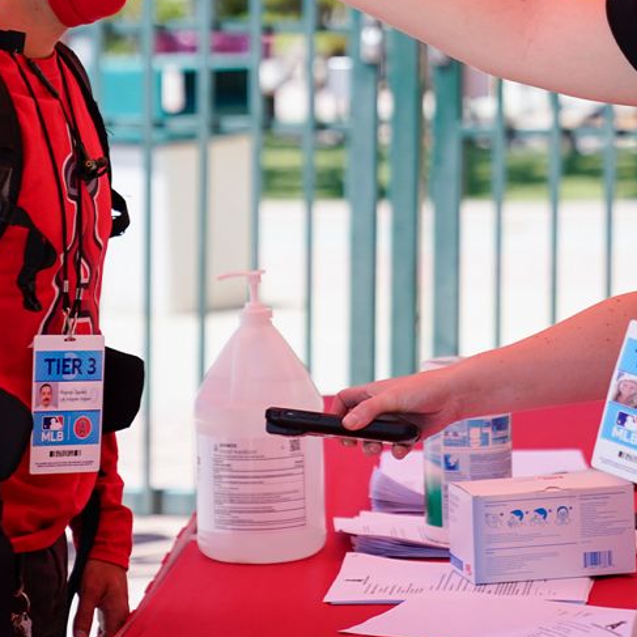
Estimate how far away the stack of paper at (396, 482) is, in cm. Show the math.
Opposite edges: (390, 451), (390, 512)
Actual size ≈ 9.1 cm
Size in the image = 512 - 451 = 61 px
Focal length ≈ 1560 px
Depth = focal length × actual size / size in the image = 1560 × 9.1 / 61 = 232.7 cm
